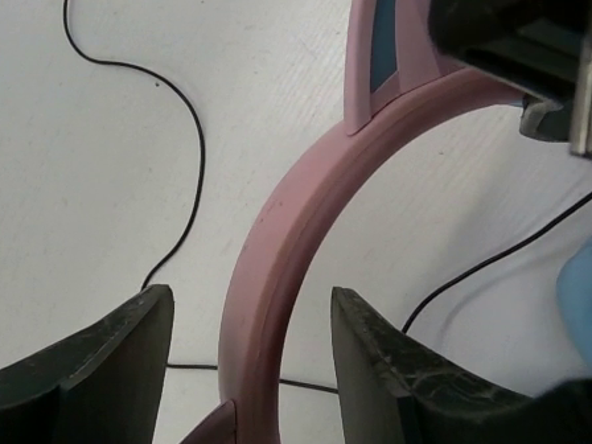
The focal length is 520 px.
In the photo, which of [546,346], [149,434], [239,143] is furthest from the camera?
[239,143]

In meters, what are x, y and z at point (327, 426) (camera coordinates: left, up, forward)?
(-0.018, -0.120, 0.300)

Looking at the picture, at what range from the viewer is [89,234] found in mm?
385

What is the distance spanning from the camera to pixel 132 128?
0.366 meters

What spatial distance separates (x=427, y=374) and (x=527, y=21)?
0.171 feet

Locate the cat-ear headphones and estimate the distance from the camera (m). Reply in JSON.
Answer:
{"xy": [267, 250], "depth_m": 0.122}

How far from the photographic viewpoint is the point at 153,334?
122mm

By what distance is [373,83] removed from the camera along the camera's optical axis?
0.123 meters

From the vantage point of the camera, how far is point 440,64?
12.8 cm

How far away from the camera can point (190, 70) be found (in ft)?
1.130

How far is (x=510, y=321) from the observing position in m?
0.259

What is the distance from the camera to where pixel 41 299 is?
40.8cm

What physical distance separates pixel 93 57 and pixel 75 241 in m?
0.139

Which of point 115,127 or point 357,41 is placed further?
point 115,127

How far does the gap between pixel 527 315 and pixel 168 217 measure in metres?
0.227

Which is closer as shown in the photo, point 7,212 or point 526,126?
point 526,126

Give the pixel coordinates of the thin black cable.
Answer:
(202, 156)

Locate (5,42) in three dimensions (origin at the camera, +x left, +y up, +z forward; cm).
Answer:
(24.6, 15.2, 42.8)

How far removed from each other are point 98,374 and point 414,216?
0.721 feet
